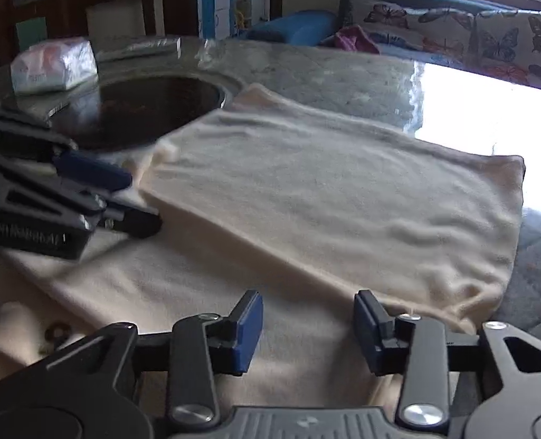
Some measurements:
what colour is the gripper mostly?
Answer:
it's mostly black.
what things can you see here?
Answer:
a beige cloth, a dark round object, a small pale packet, a gripper and some patterned fabric at the back
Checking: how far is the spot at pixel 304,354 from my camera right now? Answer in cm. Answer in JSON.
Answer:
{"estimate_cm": 16.1}
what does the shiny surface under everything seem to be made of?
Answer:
polished stone, or something like it
